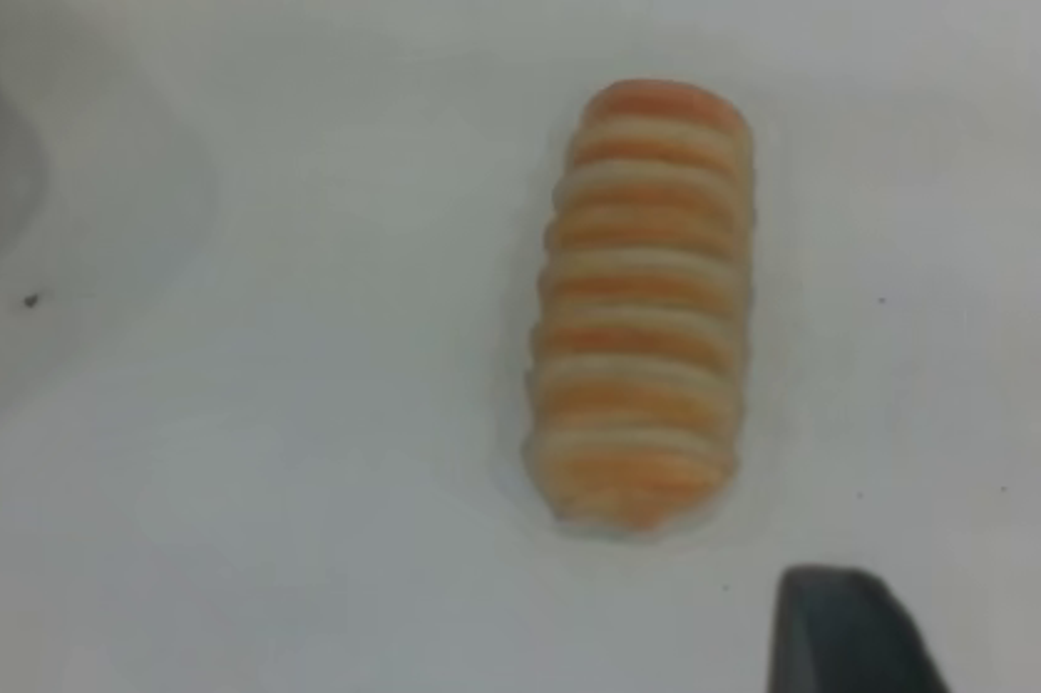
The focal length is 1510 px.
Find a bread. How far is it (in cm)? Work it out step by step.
Position in the image: (642, 306)
Edge pixels: (626, 533), (658, 80)
Apparent size = √((658 − 626)² + (533 − 80)²) = 454 px
Real size ≈ 14.4 cm
Depth = focal length × real size / apparent size = 1510 × 14.4 / 454 = 47.9 cm
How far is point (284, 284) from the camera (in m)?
0.496
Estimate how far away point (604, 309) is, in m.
0.441
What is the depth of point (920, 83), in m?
0.515
